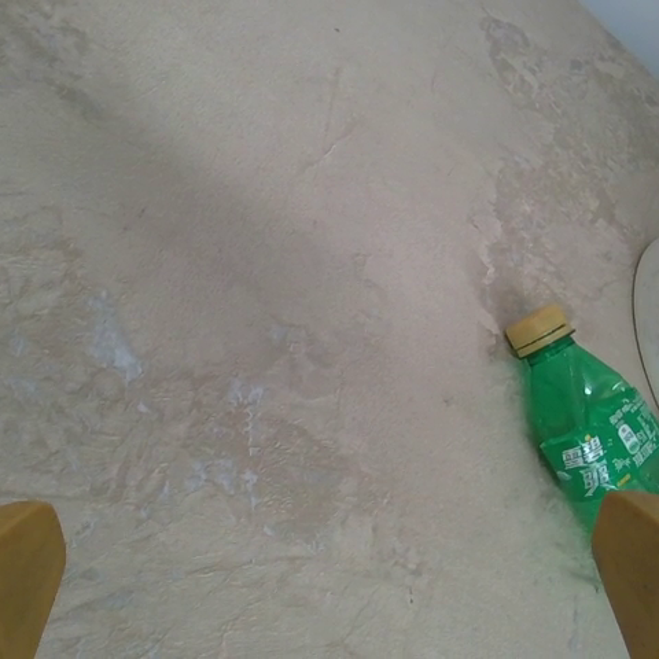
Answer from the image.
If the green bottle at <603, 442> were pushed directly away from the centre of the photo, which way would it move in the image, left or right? right
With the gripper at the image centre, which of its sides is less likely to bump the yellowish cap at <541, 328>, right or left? left
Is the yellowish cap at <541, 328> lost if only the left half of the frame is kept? yes
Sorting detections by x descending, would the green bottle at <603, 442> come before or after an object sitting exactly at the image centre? before
